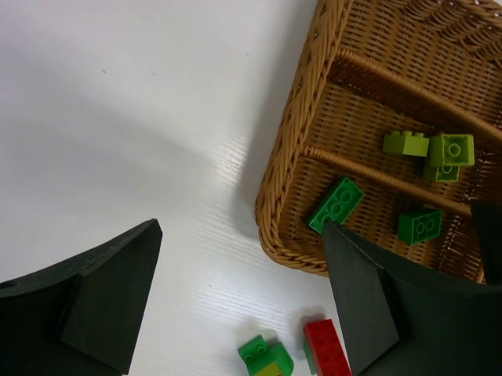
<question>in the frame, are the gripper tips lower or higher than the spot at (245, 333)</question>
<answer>Higher</answer>
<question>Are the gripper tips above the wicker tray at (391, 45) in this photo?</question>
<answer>No</answer>
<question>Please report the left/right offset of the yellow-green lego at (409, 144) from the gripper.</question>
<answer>Right: 16.7 cm</answer>
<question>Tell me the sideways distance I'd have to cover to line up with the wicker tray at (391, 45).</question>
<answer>Right: 15.5 cm</answer>
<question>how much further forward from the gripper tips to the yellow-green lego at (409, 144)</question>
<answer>Approximately 15.3 cm</answer>
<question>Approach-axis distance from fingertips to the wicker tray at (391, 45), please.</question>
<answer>Approximately 24.3 cm</answer>
